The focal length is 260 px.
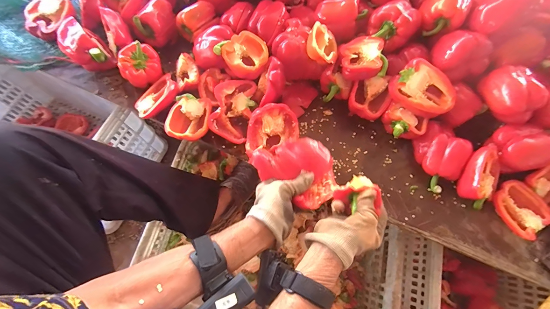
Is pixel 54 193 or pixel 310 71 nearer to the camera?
pixel 54 193

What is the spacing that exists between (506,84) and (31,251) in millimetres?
771

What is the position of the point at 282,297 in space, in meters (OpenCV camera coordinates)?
(0.009, 0.175, 0.320)

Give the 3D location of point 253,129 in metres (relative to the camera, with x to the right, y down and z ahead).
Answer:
(-0.041, -0.048, 0.501)

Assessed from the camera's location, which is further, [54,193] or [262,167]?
[262,167]

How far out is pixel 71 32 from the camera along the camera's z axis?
0.51 m

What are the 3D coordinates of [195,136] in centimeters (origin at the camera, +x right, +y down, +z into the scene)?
(-15.4, -3.4, 50.7)

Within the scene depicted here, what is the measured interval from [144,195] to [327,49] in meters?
0.43

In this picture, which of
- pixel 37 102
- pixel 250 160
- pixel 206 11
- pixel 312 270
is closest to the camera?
pixel 312 270

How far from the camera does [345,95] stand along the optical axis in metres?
0.54

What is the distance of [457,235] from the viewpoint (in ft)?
1.55

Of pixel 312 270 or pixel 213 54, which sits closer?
pixel 312 270

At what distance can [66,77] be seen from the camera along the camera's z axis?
55.3cm

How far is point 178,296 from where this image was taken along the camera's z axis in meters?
0.30

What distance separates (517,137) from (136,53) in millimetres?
722

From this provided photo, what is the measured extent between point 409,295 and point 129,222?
79.3cm

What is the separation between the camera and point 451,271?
71.2 cm

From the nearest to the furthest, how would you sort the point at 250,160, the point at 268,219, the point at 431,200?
the point at 268,219 < the point at 250,160 < the point at 431,200

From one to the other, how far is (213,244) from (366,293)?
0.47m

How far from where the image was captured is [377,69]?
0.49 meters

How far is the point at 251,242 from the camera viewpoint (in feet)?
1.17

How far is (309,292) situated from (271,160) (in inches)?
8.41

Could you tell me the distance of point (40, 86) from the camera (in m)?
0.87
